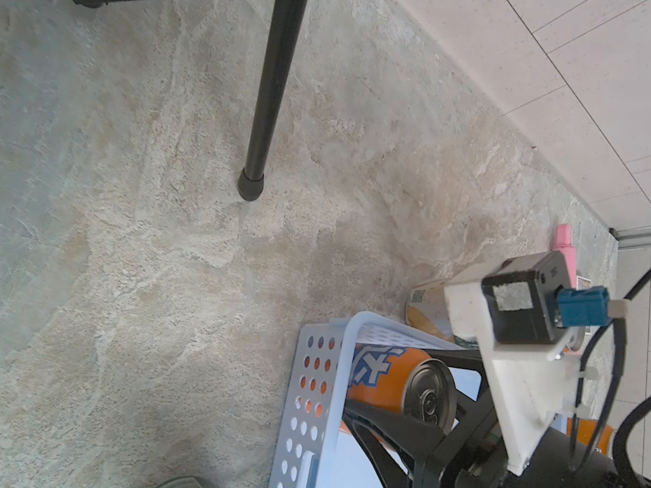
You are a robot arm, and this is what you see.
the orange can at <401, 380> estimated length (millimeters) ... 71
